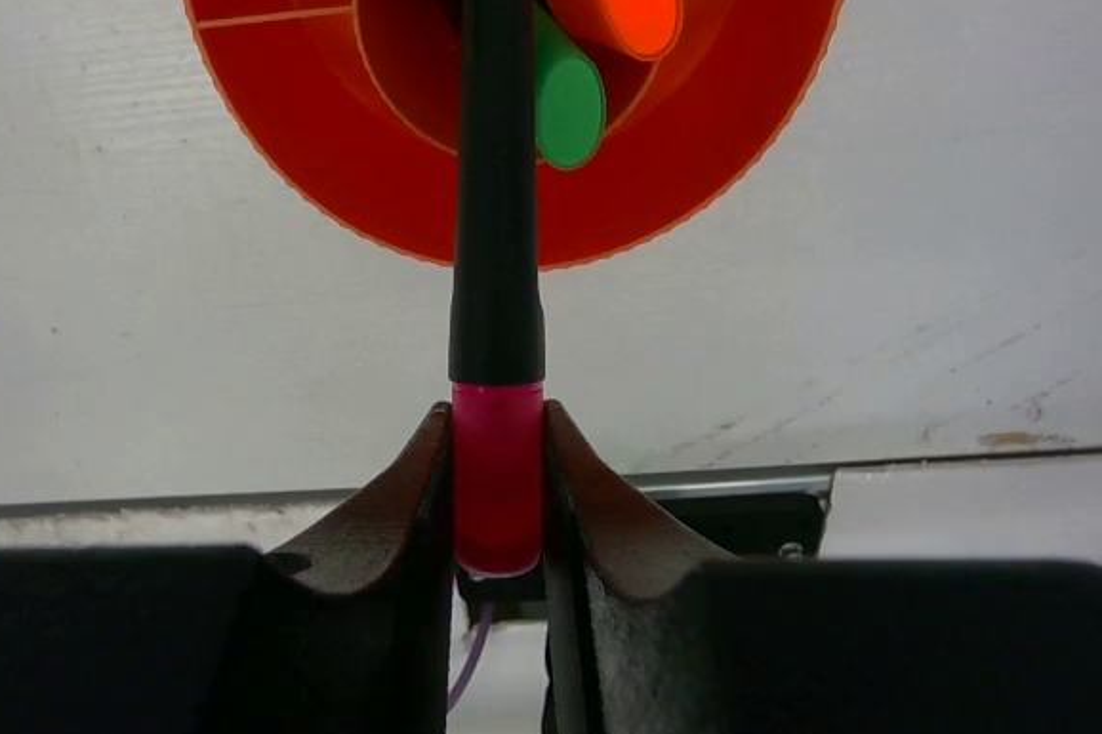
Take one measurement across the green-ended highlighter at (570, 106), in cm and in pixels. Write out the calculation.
Actual span ≈ 2.6 cm
Edge pixels: (570, 39), (570, 170)
Span in the image = 170 - 39 = 131 px
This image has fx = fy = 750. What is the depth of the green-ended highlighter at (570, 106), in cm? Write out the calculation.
Distance = focal length · actual span / span in the image = 750 · 2.6 / 131 = 14.9 cm
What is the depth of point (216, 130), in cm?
28.4
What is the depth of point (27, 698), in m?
0.030
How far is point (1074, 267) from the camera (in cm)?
31.9
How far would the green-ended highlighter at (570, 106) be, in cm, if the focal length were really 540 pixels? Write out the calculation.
Distance = focal length · actual span / span in the image = 540 · 2.6 / 131 = 10.7 cm
